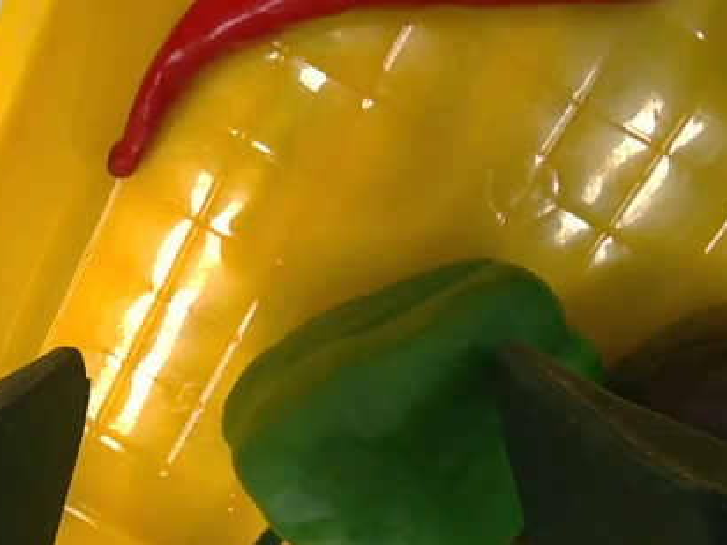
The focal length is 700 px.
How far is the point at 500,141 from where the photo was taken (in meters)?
0.19

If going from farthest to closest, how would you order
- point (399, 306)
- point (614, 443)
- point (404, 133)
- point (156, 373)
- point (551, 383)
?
point (156, 373), point (404, 133), point (399, 306), point (551, 383), point (614, 443)

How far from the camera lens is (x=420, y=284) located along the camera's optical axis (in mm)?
181

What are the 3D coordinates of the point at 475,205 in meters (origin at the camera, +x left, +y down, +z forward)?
(-0.031, -0.019, 0.198)

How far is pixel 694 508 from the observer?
0.07m

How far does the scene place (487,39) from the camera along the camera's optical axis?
0.19m

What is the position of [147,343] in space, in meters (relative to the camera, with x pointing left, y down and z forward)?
(0.069, 0.022, 0.215)

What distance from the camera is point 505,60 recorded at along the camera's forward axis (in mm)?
188

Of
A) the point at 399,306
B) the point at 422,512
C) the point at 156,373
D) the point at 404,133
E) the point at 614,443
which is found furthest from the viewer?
the point at 156,373

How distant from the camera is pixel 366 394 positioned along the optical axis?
0.14 meters

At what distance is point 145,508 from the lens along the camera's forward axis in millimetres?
231

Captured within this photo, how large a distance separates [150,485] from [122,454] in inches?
0.57

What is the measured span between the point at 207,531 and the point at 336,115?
5.71 inches

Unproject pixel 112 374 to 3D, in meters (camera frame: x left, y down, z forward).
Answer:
(0.081, 0.033, 0.219)

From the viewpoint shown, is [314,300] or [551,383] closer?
[551,383]

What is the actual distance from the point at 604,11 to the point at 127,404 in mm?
182

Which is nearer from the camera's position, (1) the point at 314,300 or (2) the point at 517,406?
(2) the point at 517,406

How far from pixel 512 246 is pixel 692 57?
6.7cm

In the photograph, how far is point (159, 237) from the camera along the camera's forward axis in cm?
20.7

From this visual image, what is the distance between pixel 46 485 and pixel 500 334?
0.10 m

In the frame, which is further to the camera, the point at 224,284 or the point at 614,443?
the point at 224,284

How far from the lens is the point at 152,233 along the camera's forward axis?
206 mm

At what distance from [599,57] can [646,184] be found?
3.7 cm
